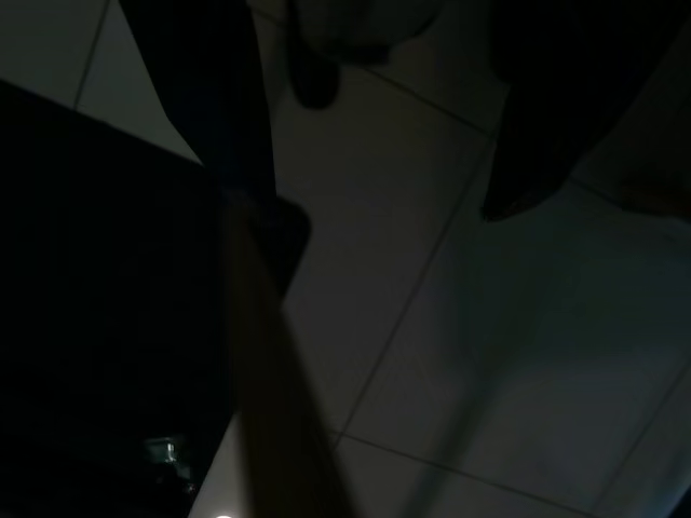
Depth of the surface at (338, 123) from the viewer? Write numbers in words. Six hundred fifty-nine millimetres
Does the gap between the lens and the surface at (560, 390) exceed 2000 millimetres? No
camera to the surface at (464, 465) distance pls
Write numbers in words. Eight hundred eighty-five millimetres
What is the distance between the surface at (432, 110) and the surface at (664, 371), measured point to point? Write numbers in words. Seven hundred twenty-eight millimetres
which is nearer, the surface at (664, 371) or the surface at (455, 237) The surface at (455, 237)
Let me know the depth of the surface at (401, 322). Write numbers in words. Seven hundred seventy-eight millimetres
